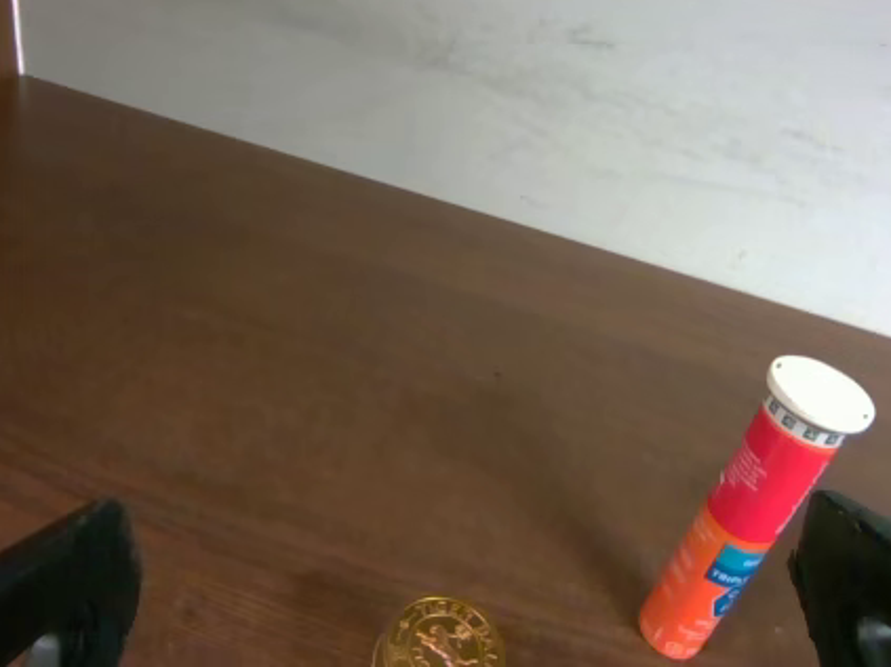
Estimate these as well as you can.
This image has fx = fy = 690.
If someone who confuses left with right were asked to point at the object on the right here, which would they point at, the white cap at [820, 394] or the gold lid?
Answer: the gold lid
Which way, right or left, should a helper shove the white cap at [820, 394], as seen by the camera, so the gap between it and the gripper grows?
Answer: right
